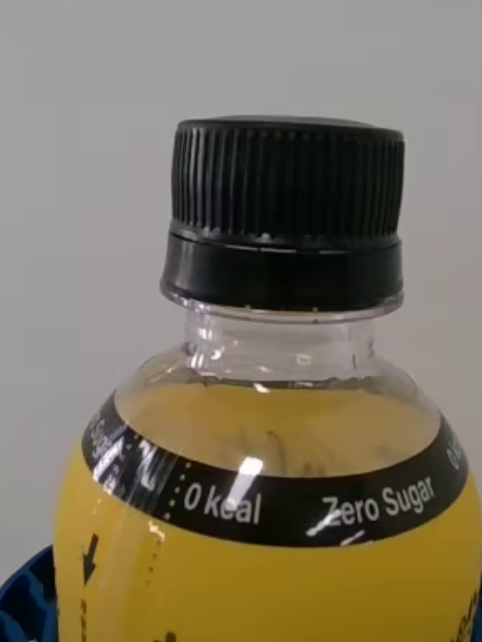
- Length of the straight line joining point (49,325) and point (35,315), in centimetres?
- Somewhere around 1.1 centimetres.
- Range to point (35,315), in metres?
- I'd say 0.387 metres.
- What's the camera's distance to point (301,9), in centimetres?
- About 33.4 centimetres from the camera.
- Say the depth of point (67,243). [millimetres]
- Its depth is about 379 millimetres.
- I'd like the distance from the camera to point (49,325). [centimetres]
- Roughly 38.5 centimetres.
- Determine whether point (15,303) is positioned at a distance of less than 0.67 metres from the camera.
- yes
